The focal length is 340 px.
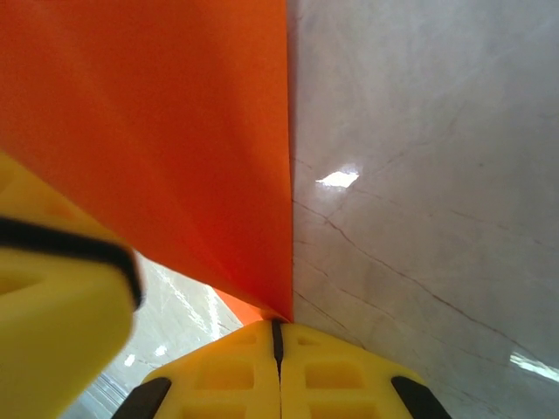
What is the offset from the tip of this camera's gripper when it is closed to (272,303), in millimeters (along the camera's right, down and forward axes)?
(-2, -13, -10)

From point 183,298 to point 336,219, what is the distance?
73 millimetres

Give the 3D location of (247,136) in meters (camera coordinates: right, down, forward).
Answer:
(-0.005, -0.014, 0.064)

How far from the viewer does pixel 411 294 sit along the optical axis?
0.207 ft

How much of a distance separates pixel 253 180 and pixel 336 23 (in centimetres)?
3.1

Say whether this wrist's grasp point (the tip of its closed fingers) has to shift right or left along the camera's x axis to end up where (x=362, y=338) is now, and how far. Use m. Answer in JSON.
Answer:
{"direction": "right", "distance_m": 0.018}

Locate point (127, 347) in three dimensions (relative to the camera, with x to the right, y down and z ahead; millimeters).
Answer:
(-80, 74, 184)

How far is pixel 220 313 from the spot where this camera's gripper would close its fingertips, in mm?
24

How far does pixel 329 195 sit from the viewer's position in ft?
0.207

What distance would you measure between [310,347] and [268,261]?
0.068 ft

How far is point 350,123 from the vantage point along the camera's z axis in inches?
2.14

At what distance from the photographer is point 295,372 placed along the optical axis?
0.065 metres

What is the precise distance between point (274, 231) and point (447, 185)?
0.035 meters

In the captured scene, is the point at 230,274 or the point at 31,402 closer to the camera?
the point at 31,402

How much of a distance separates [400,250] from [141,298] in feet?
0.147

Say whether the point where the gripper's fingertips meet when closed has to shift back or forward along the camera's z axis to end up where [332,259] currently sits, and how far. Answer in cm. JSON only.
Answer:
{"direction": "back", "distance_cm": 2.3}

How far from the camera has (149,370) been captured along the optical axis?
7.09 inches

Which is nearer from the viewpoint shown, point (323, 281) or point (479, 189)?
point (479, 189)

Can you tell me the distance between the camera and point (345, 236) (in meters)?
0.066

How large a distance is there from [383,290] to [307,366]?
2.1 centimetres

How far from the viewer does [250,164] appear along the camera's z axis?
66 millimetres

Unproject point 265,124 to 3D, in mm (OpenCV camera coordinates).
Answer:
(-2, -16, 62)

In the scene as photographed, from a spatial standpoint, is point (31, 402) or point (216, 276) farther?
point (216, 276)

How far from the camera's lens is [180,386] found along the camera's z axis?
0.198 feet

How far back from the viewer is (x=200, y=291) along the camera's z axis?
0.354 feet
